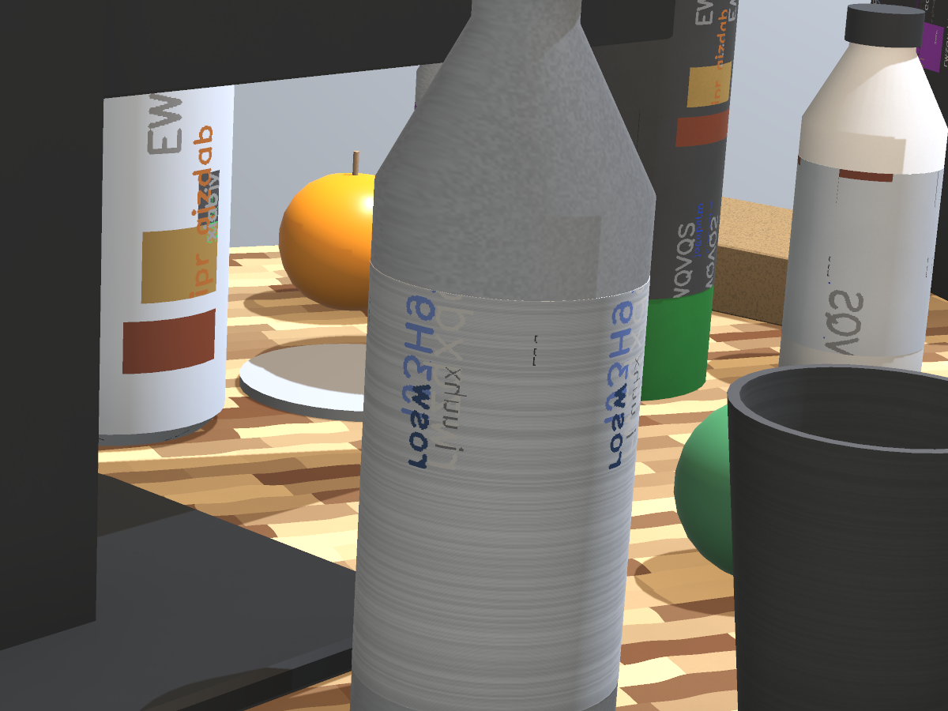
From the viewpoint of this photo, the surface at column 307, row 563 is 68.3 centimetres away.
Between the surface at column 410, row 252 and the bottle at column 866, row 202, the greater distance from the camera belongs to the bottle at column 866, row 202.
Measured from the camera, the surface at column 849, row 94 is 90.9 centimetres away.
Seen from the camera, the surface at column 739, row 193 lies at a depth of 377.2 centimetres.
